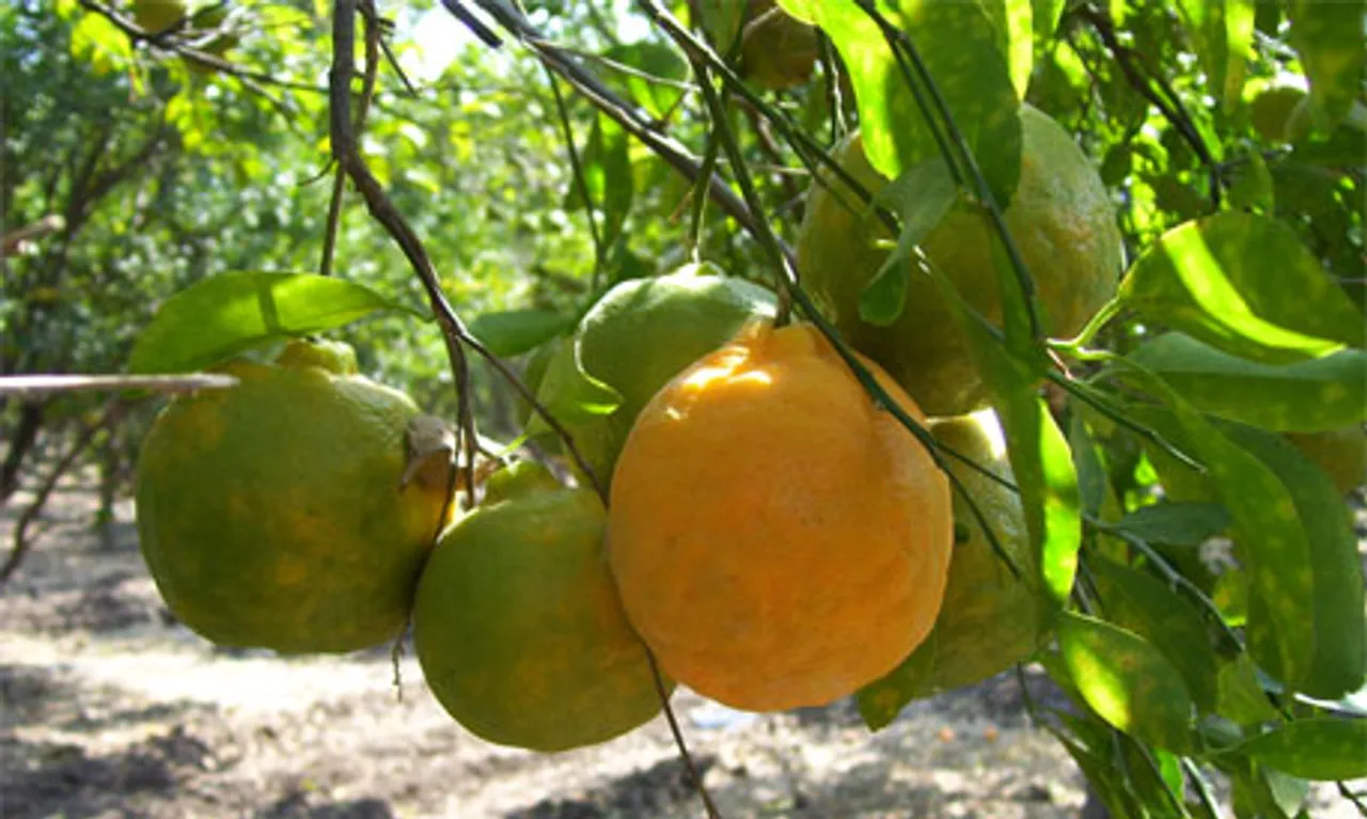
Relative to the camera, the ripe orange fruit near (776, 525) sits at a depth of forty-one centimetres.
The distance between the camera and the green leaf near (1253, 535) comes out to thirty-eight centimetres.
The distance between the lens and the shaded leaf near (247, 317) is forty-nine centimetres.
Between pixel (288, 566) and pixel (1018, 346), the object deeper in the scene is pixel (288, 566).
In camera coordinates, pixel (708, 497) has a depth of forty-one centimetres.
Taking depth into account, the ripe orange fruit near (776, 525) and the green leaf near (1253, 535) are nine centimetres apart.
